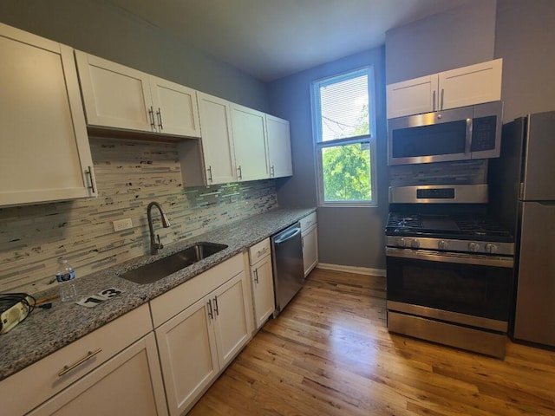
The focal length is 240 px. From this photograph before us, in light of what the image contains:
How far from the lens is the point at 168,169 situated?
2062 millimetres

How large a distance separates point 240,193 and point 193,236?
2.80 feet

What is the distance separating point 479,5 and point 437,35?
329 mm

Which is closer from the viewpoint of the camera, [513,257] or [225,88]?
[513,257]

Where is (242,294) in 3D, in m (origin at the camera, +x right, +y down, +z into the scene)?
(-0.28, 0.69, 1.92)

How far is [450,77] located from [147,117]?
2445 millimetres

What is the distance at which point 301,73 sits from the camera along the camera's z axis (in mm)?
3178

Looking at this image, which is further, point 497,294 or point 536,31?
point 536,31

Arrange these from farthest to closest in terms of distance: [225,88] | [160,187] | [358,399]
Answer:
[225,88] > [160,187] > [358,399]

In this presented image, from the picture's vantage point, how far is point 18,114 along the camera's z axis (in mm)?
1065

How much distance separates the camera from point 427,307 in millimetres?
1891

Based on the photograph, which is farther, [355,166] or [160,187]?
[355,166]

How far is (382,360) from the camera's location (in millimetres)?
1800

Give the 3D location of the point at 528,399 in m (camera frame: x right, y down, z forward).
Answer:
(1.52, 1.16, 1.44)

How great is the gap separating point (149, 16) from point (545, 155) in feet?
10.1

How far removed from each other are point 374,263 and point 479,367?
1496 millimetres

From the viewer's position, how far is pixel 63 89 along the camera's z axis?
1203 mm

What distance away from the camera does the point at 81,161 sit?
4.13 ft

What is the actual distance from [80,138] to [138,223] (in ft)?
2.44

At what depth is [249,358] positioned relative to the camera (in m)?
1.91

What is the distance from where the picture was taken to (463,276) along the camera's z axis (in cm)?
176

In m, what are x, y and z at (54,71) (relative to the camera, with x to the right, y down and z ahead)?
(-1.10, -0.67, 1.17)

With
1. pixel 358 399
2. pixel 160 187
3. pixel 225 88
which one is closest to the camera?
pixel 358 399
